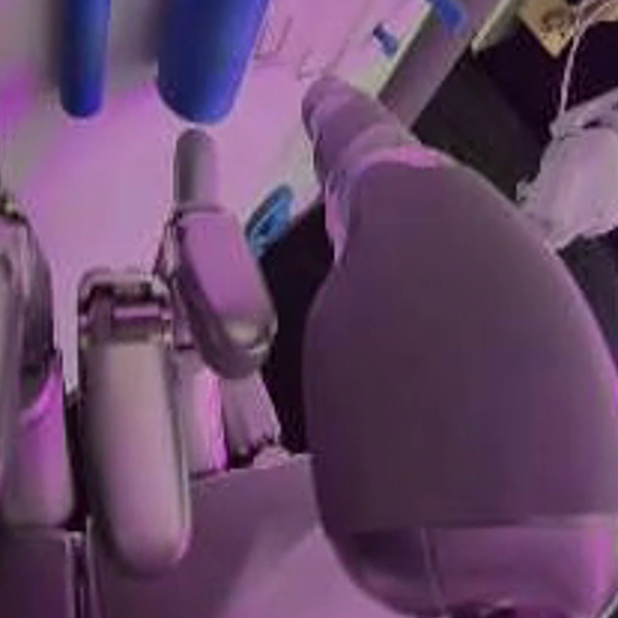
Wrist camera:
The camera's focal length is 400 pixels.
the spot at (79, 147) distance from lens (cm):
14
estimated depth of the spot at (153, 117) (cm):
16
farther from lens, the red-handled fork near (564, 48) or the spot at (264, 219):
Not in the image.
